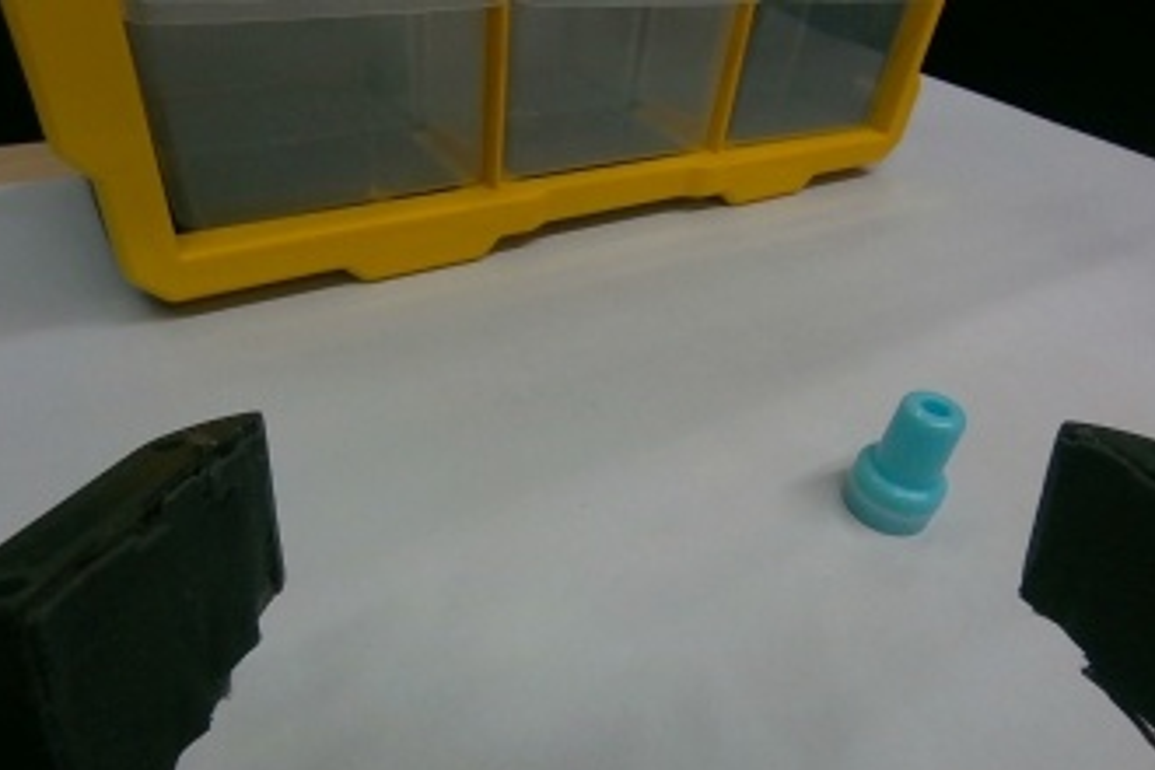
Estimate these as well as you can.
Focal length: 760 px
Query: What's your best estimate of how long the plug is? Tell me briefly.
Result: It comes to about 1.6 inches.
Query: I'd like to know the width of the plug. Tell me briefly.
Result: It measures about 0.8 inches.
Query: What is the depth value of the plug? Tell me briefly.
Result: Around 8.2 inches.
